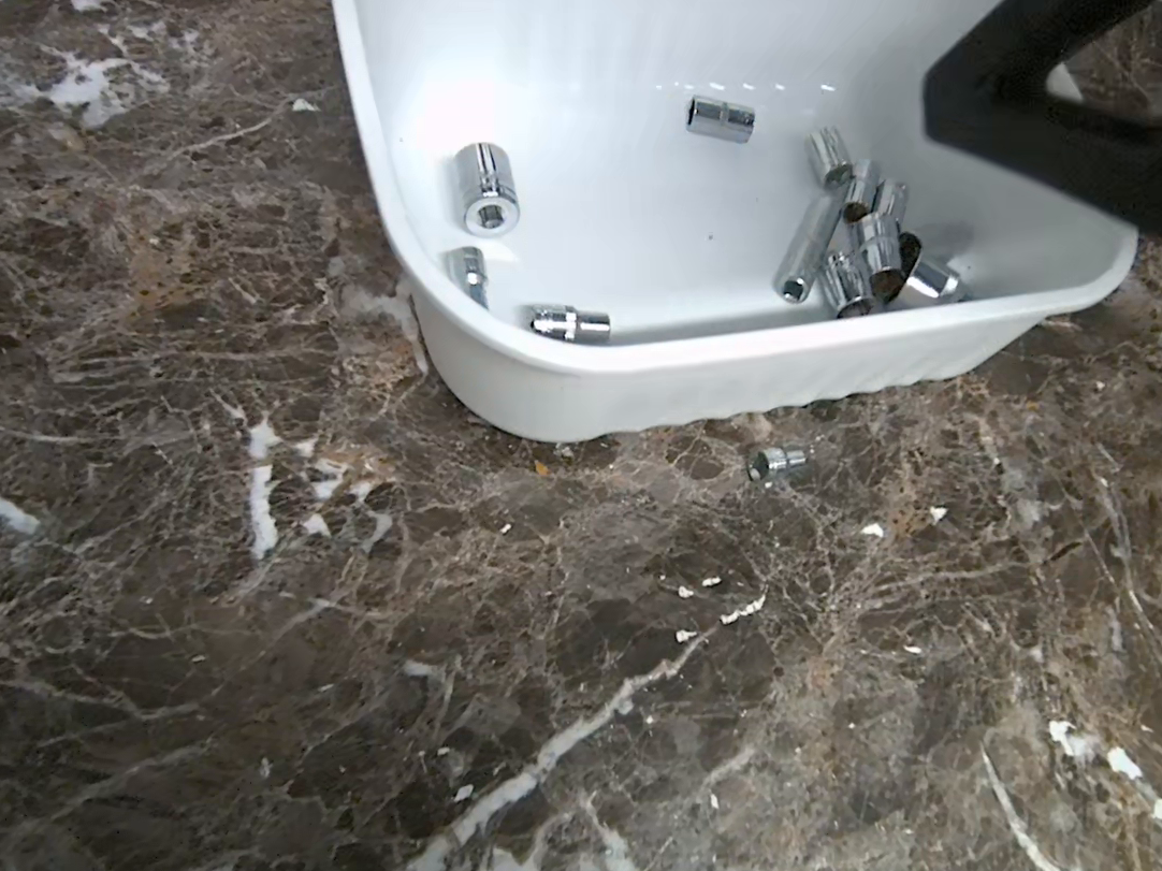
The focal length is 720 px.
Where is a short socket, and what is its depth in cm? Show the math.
Pixel: (490, 212)
Opposite edges: (482, 143), (493, 236)
Size in the image = √((493 - 482)² + (236 - 143)²) = 94 px
Physical size ≈ 3.2 cm
Depth = focal length × physical size / size in the image = 720 × 3.2 / 94 = 24.5 cm
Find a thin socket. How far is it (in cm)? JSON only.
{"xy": [812, 238], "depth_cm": 27.5}
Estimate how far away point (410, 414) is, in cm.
22.2
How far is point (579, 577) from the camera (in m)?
0.219
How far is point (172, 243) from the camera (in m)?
0.222
